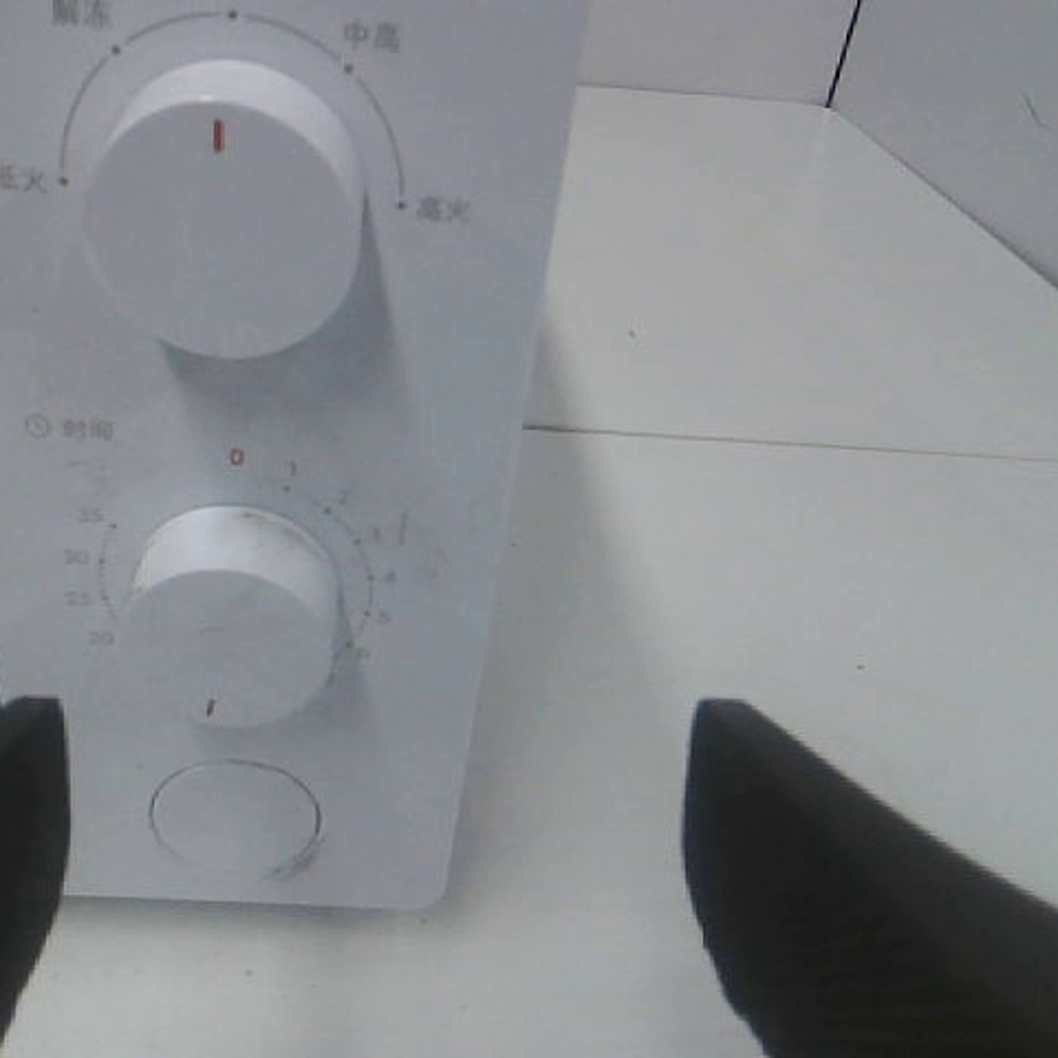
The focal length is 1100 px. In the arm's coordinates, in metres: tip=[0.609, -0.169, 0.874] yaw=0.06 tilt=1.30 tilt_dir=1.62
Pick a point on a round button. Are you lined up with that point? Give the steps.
Round button: at (234, 823)
Going straight down, the gripper lands: below the picture
Offset right in the picture: about -0.024 m
Offset up in the picture: about 0.067 m
Picture right, in the arm's axes = (cos(yaw), sin(yaw)) = (cos(0.06), sin(0.06)) = (0.998, 0.060)
Picture up, in the arm's axes = (-sin(yaw), cos(yaw)) = (-0.060, 0.998)
Move = offset right * picture right + offset up * picture up = -0.024 * (0.998, 0.060) + 0.067 * (-0.060, 0.998) = (-0.028, 0.065) m
New position = tip + move = (0.609, -0.169) + (-0.028, 0.065) = (0.581, -0.104) m
Distance to move = sqrt((-0.028)^2 + 0.065^2) = 0.071 m
Lined up (within 0.02 m)? 0.071 >= 0.02, so no
